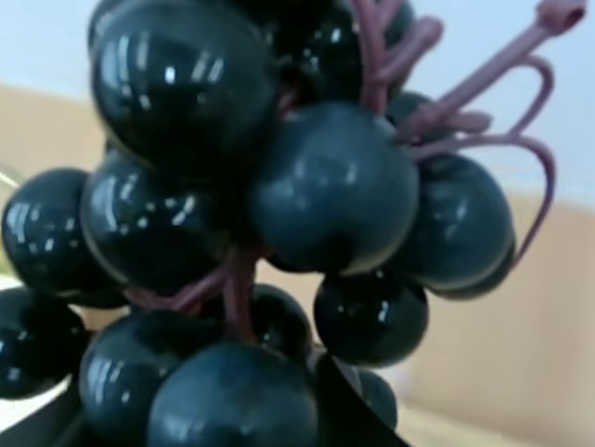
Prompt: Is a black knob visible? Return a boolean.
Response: False

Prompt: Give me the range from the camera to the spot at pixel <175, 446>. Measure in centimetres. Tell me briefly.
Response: It's about 7.9cm away.

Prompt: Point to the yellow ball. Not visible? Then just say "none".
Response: none

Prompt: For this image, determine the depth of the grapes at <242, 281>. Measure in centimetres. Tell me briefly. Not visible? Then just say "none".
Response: Roughly 9.7cm from the viewpoint.

